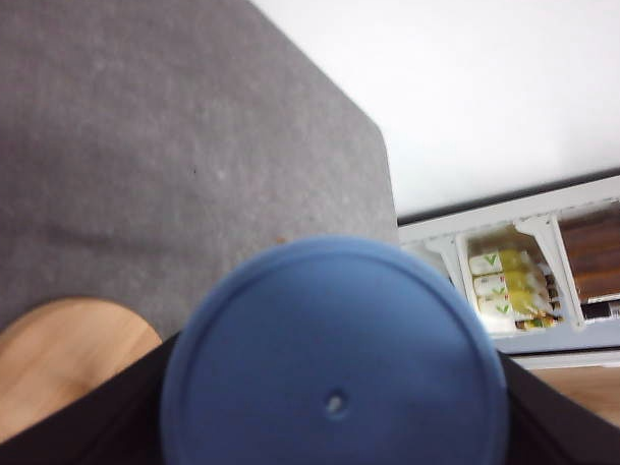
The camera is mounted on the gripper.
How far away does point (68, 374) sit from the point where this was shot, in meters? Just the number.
0.307
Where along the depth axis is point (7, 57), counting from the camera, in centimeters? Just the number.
32.8
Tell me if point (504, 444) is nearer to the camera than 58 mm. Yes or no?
no
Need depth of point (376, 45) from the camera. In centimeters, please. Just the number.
77.2
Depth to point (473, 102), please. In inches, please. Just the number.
38.0
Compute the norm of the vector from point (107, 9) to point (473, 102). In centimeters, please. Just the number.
76.1
